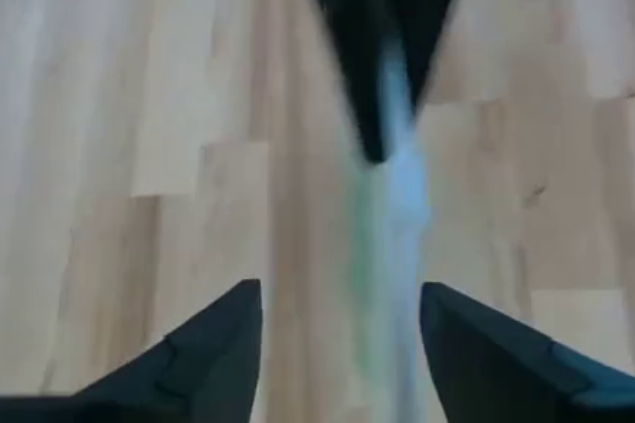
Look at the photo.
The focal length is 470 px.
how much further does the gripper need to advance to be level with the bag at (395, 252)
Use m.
In the pointing direction, the distance still to close between the jaws and the bag at (395, 252) is 0.136 m.
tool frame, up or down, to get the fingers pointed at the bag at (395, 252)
In the end effector's frame, the vertical direction toward the bag at (395, 252) is down.
